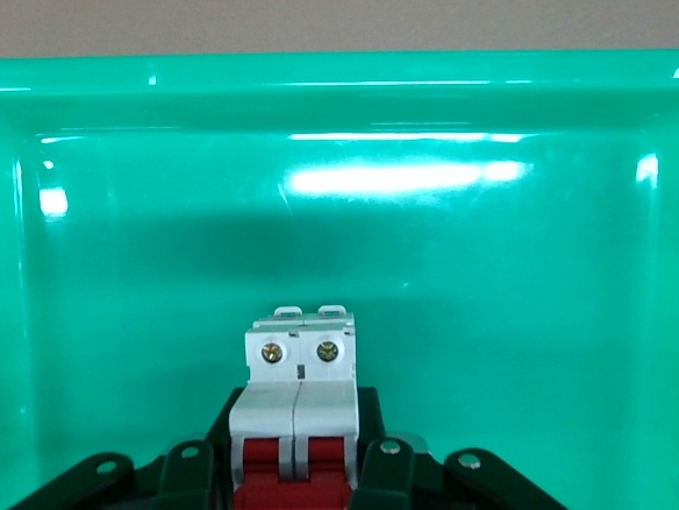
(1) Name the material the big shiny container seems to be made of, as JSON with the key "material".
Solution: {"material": "plastic"}
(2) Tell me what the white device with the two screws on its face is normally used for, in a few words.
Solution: Cutting off electrical current
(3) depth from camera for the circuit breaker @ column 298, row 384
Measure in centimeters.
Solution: 14.0 centimeters.
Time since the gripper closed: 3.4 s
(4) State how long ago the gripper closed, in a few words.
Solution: 3.4 seconds ago
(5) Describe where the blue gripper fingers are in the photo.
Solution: The gripper fingers are black, not blue, and they are at the bottom of the photo.
